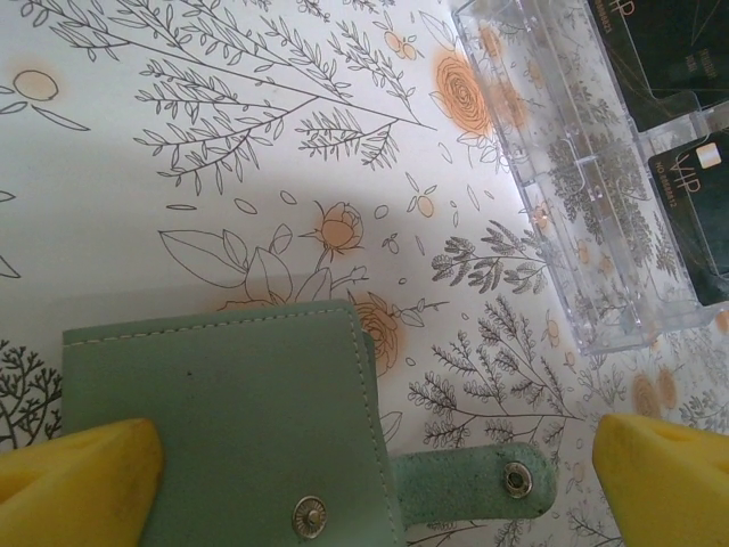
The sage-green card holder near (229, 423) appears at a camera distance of 3.9 inches.
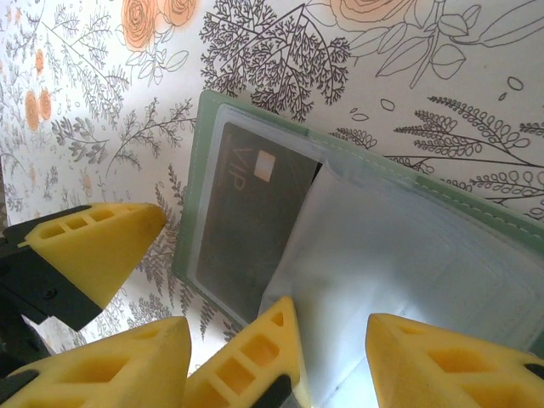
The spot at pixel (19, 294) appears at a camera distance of 5.8 inches.
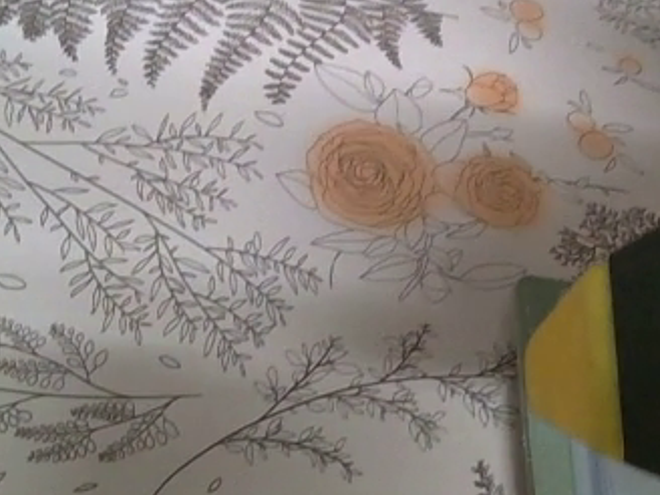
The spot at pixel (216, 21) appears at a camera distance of 10.3 inches.
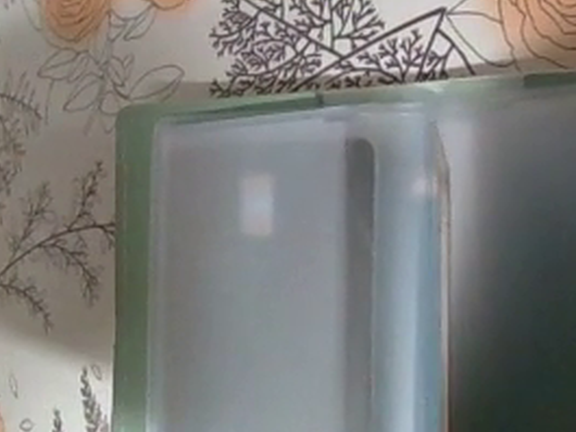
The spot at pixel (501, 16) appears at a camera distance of 5.1 inches.
